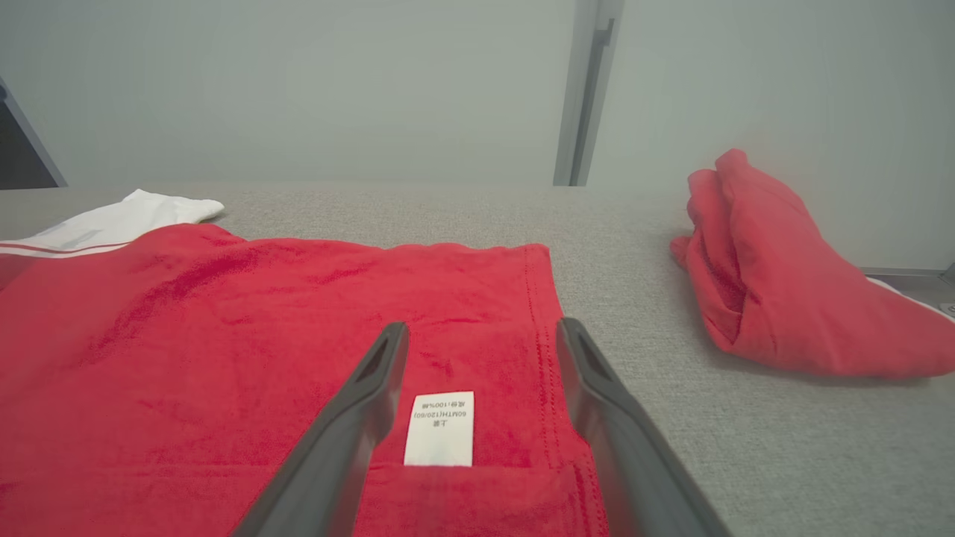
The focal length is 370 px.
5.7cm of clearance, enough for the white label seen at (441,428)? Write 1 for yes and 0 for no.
1

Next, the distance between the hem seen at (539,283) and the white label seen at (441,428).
Around 11.5cm, point to point.

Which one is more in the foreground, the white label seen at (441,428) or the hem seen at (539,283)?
The white label is closer.

